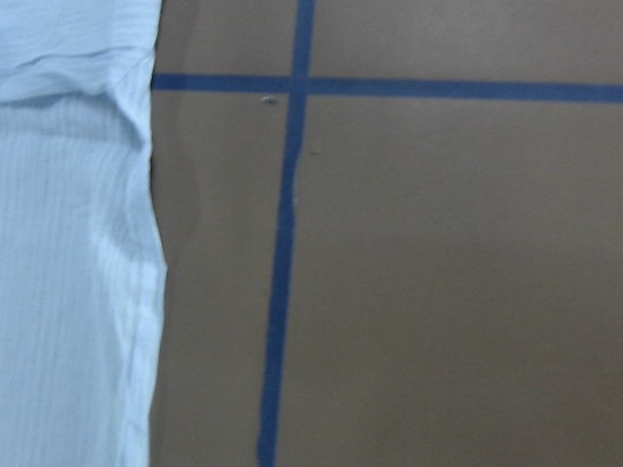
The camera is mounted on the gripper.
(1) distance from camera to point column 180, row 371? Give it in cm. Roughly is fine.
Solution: It's 26 cm away.
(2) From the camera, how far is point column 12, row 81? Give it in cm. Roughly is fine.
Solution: Somewhere near 30 cm.
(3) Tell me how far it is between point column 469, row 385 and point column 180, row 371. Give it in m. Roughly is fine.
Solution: Looks like 0.14 m.
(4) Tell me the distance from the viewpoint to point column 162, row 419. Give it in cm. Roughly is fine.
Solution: Estimated at 26 cm.
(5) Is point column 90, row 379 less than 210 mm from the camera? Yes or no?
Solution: No
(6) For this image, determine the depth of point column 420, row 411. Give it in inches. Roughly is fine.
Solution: I'd say 10 in.
